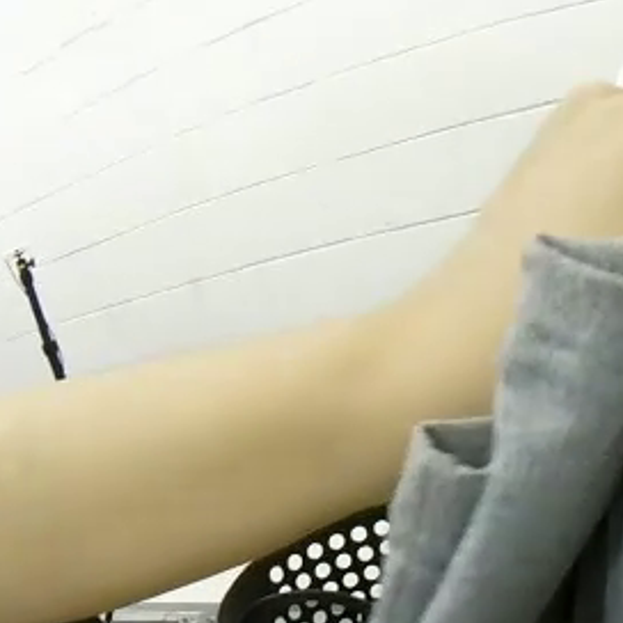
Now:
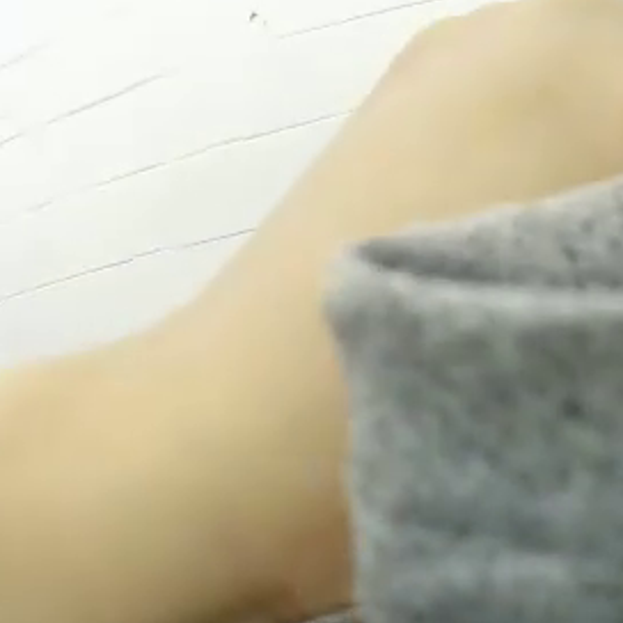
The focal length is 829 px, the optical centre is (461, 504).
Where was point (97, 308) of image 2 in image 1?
[257, 221]
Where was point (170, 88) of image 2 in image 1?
[314, 11]
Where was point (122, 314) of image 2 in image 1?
[282, 226]
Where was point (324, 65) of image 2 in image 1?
out of view
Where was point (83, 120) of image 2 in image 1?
[231, 46]
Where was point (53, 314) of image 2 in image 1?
[214, 229]
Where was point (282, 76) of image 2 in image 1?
out of view
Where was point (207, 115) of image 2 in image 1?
[352, 36]
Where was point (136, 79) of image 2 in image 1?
[279, 4]
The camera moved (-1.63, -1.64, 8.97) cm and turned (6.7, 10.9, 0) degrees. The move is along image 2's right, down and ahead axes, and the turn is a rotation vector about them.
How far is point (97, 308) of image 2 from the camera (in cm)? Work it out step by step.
Same point in image 1: (257, 221)
Lens distortion: too large to triangulate
Depth by eye ≈ 183.0 cm
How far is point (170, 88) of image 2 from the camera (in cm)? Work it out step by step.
Same point in image 1: (314, 11)
Lens distortion: too large to triangulate
Depth by eye ≈ 166.1 cm
